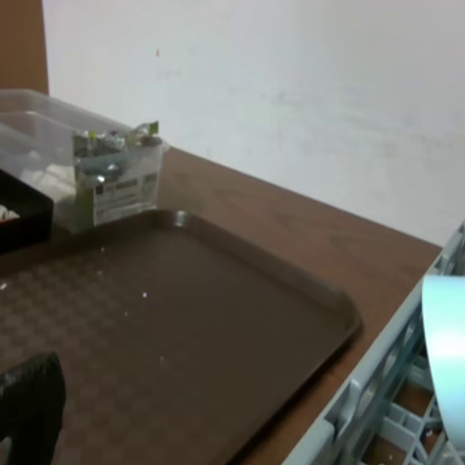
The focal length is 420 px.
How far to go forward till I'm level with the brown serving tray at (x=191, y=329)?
23.0 cm

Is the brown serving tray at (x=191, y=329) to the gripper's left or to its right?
left

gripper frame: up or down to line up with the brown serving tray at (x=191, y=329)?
down

